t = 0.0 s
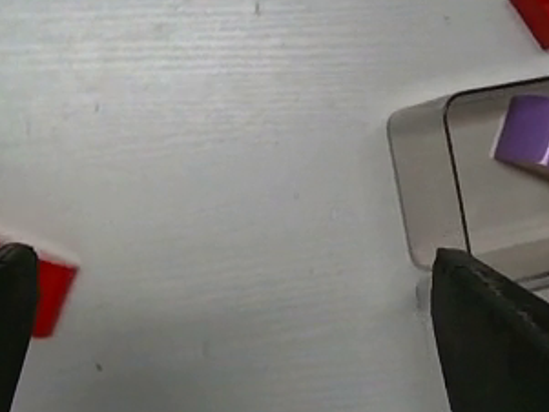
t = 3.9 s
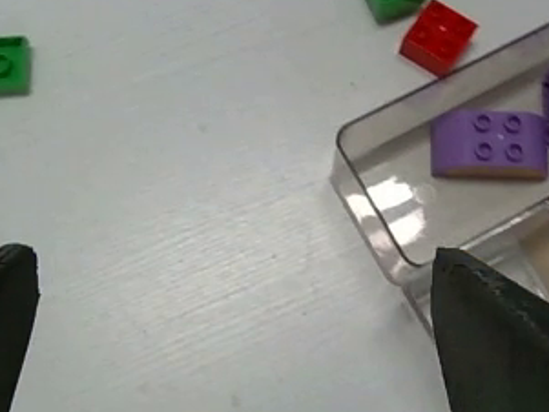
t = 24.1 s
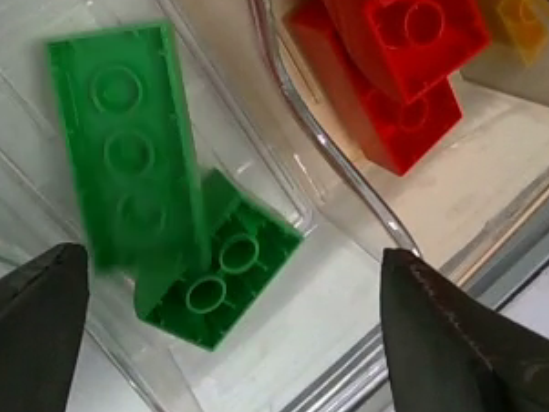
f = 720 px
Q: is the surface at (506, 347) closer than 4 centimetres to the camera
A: nope
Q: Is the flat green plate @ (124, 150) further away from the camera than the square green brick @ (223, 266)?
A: nope
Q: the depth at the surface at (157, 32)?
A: 17.7 centimetres
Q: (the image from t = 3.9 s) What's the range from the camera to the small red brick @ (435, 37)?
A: 40.3 centimetres
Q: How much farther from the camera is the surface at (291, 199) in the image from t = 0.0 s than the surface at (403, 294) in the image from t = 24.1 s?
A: 19.9 centimetres
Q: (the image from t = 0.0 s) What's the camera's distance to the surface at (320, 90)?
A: 32.5 centimetres
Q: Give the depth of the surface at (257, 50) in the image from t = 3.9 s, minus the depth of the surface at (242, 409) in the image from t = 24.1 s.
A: 13.8 centimetres
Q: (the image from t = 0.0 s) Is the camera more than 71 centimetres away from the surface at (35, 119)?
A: nope
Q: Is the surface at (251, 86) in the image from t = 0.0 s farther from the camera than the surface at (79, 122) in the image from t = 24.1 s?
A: yep
